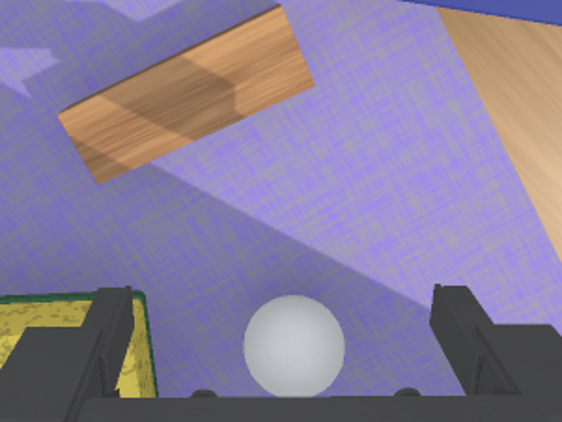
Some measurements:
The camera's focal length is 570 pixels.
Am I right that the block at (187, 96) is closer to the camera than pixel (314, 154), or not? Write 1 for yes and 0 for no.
1
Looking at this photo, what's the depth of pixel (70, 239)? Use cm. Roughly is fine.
23 cm
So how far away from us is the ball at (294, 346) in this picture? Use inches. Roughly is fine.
8 in
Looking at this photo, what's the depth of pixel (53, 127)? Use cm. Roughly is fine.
21 cm
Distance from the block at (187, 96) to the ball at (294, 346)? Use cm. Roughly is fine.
10 cm
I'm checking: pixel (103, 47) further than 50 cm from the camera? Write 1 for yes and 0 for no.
0
